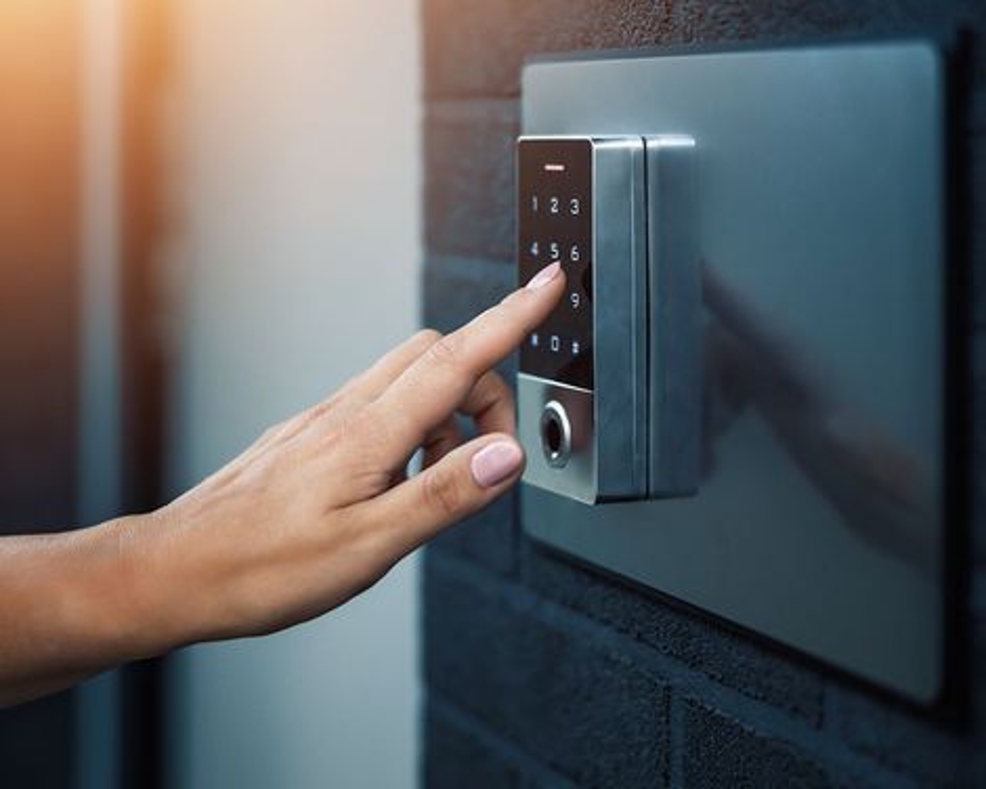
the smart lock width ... 0.069 m
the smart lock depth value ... 0.979 m
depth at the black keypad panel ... 1.007 m
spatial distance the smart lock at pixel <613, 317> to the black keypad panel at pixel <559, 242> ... 0.047 m
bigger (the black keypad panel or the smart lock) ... the smart lock
